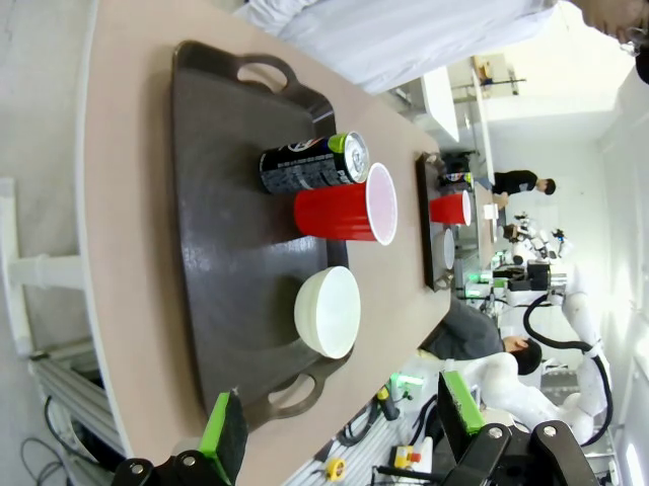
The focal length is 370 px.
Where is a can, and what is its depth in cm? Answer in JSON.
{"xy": [337, 159], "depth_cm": 34.9}
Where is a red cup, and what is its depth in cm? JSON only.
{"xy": [355, 212], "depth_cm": 40.2}
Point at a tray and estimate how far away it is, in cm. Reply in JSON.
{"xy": [248, 260], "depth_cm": 40.1}
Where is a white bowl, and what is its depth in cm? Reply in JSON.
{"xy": [328, 303], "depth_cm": 42.2}
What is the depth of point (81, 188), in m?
0.245
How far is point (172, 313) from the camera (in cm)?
31.5
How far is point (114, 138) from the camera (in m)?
0.264
